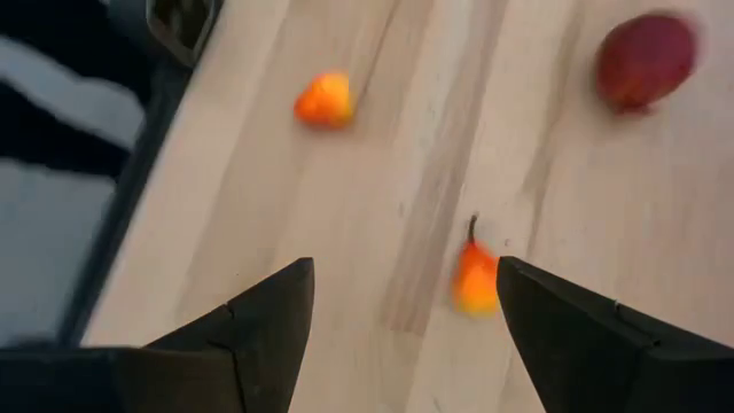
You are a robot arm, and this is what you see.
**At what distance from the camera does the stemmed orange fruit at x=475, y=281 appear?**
~7.4in.

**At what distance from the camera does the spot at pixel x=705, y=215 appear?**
~8.2in.

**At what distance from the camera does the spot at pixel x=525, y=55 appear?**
~9.1in.

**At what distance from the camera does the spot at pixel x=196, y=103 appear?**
~9.3in.

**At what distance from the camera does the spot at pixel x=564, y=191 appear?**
~8.5in.

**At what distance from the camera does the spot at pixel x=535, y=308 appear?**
~3.3in.

